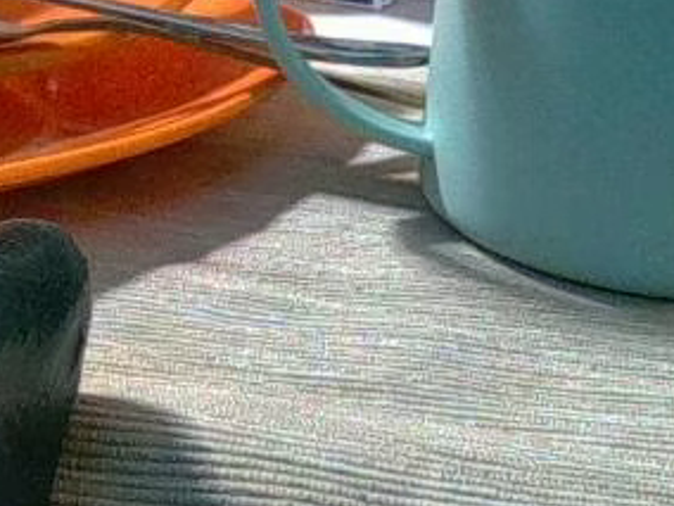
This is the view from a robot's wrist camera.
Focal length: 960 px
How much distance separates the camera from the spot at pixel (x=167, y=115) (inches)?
6.9 inches

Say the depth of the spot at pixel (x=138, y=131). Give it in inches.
6.4 inches

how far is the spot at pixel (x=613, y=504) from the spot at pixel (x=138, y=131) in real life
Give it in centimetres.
10.0 centimetres

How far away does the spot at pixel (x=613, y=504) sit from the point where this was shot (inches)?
3.8 inches

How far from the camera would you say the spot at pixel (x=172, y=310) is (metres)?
0.128 metres

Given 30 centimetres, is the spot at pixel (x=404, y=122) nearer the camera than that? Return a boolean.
true

